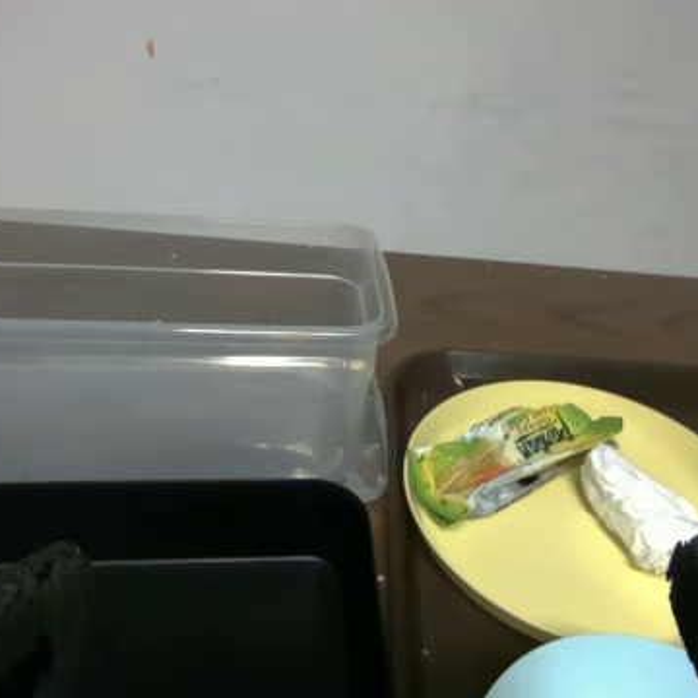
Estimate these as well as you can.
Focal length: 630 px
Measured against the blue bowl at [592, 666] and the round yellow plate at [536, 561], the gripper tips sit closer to the blue bowl.
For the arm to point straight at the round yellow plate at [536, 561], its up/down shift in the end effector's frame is 151 mm down.
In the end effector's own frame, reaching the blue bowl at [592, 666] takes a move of 74 mm right, 121 mm down and 76 mm forward.
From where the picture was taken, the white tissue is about 299 mm away.
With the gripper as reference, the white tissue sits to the right.
